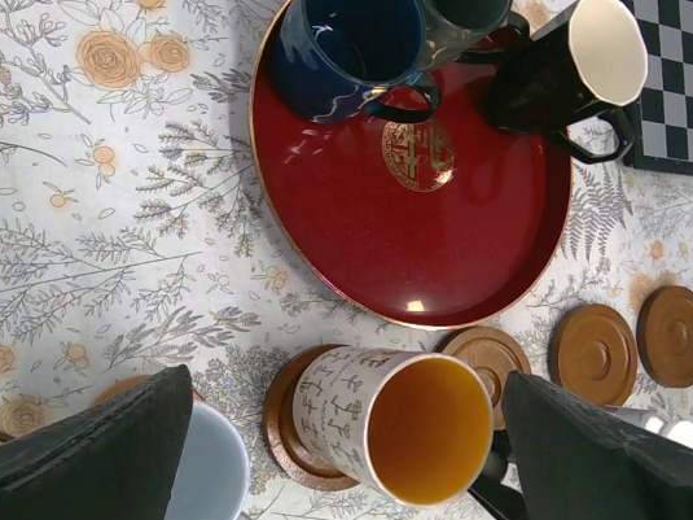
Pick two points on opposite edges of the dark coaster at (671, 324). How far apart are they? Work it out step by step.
True span ≈ 10.6 cm
Edge pixels: (674, 287), (674, 387)
Span in pixels = 387 − 287 = 100 px
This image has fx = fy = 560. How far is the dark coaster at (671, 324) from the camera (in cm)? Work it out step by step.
Distance from the camera = focal length × true span ÷ span in pixels = 560 × 10.6 ÷ 100 = 59.4 cm
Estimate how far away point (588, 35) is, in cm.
40.1
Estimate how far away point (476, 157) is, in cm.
49.3
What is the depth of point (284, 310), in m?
0.416
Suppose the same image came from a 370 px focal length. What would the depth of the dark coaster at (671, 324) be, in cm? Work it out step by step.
Distance from the camera = focal length × true span ÷ span in pixels = 370 × 10.6 ÷ 100 = 39.2 cm
